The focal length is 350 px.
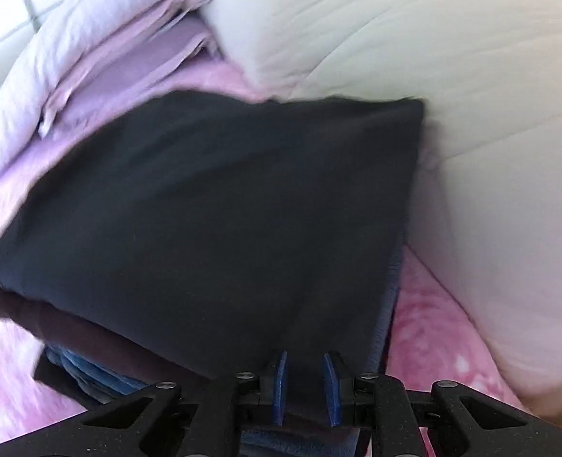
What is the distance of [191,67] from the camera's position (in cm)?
87.9

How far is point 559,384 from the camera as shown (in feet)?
0.872

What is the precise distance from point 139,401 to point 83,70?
89.7 cm

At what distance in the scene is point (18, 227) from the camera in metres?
0.270

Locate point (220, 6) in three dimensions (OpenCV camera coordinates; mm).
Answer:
(-145, -527, 728)

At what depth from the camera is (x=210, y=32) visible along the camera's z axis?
849 mm

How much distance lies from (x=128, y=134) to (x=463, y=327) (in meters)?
0.413

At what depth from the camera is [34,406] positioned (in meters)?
0.339

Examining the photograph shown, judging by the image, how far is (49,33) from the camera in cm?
64.8

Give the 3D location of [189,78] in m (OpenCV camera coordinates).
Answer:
(-0.229, -0.378, 0.829)

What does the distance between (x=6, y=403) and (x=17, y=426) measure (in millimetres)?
45

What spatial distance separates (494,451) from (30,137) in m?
1.061

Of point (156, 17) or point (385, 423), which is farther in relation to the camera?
point (156, 17)

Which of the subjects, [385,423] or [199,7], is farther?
[199,7]

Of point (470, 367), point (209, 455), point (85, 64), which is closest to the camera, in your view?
point (209, 455)

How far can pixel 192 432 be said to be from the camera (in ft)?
0.210

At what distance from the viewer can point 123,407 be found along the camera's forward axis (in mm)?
74

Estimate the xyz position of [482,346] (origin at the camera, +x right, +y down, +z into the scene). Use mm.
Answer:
(206, 115, 313)

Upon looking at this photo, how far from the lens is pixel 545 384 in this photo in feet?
0.900

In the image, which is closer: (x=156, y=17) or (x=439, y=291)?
(x=439, y=291)

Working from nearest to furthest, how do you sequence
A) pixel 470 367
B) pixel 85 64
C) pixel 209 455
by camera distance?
pixel 209 455 < pixel 470 367 < pixel 85 64

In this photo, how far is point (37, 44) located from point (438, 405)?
100.1 centimetres

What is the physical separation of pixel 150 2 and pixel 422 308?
866 mm
